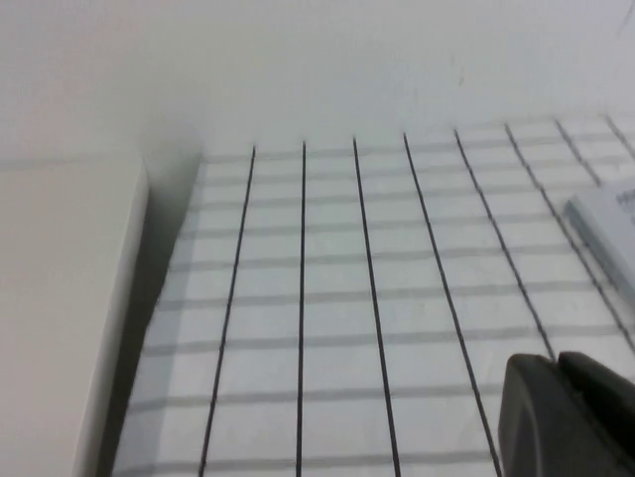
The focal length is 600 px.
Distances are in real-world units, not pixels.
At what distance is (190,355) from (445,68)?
1.170 ft

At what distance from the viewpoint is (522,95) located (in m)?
0.58

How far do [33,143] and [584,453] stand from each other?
61.0 centimetres

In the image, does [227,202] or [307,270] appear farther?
[227,202]

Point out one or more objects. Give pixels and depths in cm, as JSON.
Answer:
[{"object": "white block", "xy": [61, 297], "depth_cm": 43.8}]

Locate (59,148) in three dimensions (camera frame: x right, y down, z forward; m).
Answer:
(-0.250, -0.096, 0.593)

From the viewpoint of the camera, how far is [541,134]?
596 millimetres

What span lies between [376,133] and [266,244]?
19.2 cm

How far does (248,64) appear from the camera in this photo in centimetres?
54.9

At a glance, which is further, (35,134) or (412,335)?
(35,134)

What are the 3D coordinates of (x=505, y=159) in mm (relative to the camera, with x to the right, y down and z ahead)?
(179, -81, 563)

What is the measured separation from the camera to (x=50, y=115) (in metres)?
0.57

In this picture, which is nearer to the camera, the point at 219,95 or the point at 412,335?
the point at 412,335

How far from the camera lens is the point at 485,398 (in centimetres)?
34.3

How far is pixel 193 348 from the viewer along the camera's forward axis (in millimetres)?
389

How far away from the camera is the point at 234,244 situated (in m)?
0.48

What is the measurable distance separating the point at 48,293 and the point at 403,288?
0.26 metres

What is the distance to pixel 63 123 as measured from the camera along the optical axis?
577 mm
